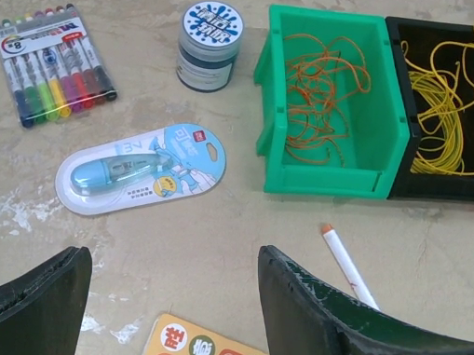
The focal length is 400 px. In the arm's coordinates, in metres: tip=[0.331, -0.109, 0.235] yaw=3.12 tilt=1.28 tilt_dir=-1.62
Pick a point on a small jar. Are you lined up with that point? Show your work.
Small jar: at (211, 29)
Going straight down, the gripper lands at: (162, 324)
Gap right in the picture ≈ 0.038 m
Gap up in the picture ≈ 0.264 m
Picture right, in the arm's axes = (cos(yaw), sin(yaw)) = (cos(3.12), sin(3.12)) = (-1.000, 0.022)
Picture up, in the arm's axes = (-sin(yaw), cos(yaw)) = (-0.022, -1.000)
Move = gap right * picture right + gap up * picture up = 0.038 * (-1.000, 0.022) + 0.264 * (-0.022, -1.000) = (-0.044, -0.263) m
Goal = tip + move = (0.331, -0.109) + (-0.044, -0.263) = (0.287, -0.372) m
Distance to move = sqrt((-0.044)^2 + (-0.263)^2) = 0.267 m
Lined up (within 0.02 m)? 0.267 >= 0.02, so no
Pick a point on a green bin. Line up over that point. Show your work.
Green bin: at (359, 178)
Going straight down, the gripper lands at: (162, 324)
Gap right in the picture ≈ 0.178 m
Gap up in the picture ≈ 0.126 m
Picture right, in the arm's axes = (cos(yaw), sin(yaw)) = (cos(3.12), sin(3.12)) = (-1.000, 0.022)
Picture up, in the arm's axes = (-sin(yaw), cos(yaw)) = (-0.022, -1.000)
Move = gap right * picture right + gap up * picture up = 0.178 * (-1.000, 0.022) + 0.126 * (-0.022, -1.000) = (-0.181, -0.122) m
Goal = tip + move = (0.331, -0.109) + (-0.181, -0.122) = (0.150, -0.231) m
Distance to move = sqrt((-0.181)^2 + (-0.122)^2) = 0.218 m
Lined up to begin with (within 0.02 m)? 0.218 >= 0.02, so no
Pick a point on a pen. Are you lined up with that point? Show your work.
Pen: at (19, 97)
Going straight down, the gripper lands at: (162, 324)
Gap right in the picture ≈ -0.153 m
Gap up in the picture ≈ 0.215 m
Picture right, in the arm's axes = (cos(yaw), sin(yaw)) = (cos(3.12), sin(3.12)) = (-1.000, 0.022)
Picture up, in the arm's axes = (-sin(yaw), cos(yaw)) = (-0.022, -1.000)
Move = gap right * picture right + gap up * picture up = -0.153 * (-1.000, 0.022) + 0.215 * (-0.022, -1.000) = (0.148, -0.218) m
Goal = tip + move = (0.331, -0.109) + (0.148, -0.218) = (0.479, -0.327) m
Distance to move = sqrt(0.148^2 + (-0.218)^2) = 0.263 m
Lined up (within 0.02 m)? 0.263 >= 0.02, so no
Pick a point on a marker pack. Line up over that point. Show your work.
Marker pack: at (60, 85)
Going straight down, the gripper lands at: (162, 324)
Gap right in the picture ≈ -0.113 m
Gap up in the picture ≈ 0.233 m
Picture right, in the arm's axes = (cos(yaw), sin(yaw)) = (cos(3.12), sin(3.12)) = (-1.000, 0.022)
Picture up, in the arm's axes = (-sin(yaw), cos(yaw)) = (-0.022, -1.000)
Move = gap right * picture right + gap up * picture up = -0.113 * (-1.000, 0.022) + 0.233 * (-0.022, -1.000) = (0.108, -0.235) m
Goal = tip + move = (0.331, -0.109) + (0.108, -0.235) = (0.439, -0.344) m
Distance to move = sqrt(0.108^2 + (-0.235)^2) = 0.259 m
Lined up to begin with (within 0.02 m)? 0.259 >= 0.02, so no
